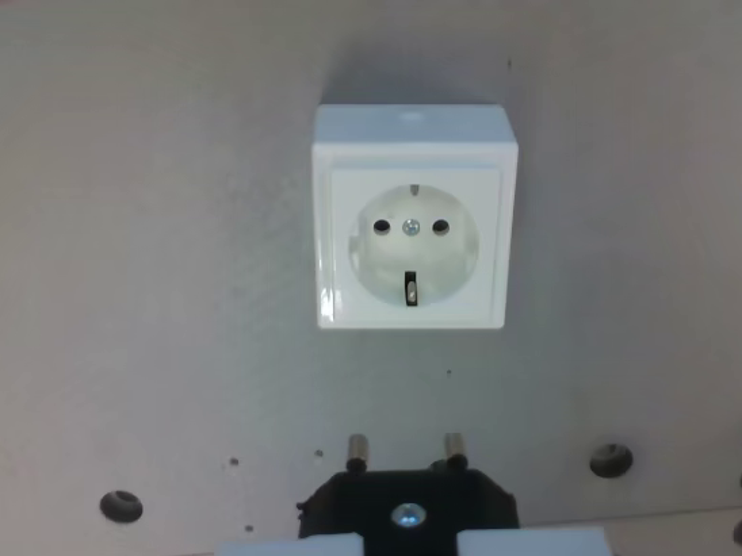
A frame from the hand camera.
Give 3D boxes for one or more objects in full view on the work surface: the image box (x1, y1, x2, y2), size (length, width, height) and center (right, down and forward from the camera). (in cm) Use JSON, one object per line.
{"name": "white power socket", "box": [313, 106, 517, 329], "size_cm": [6.1, 5.9, 5.2], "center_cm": [1.3, -2.2, 27.2]}

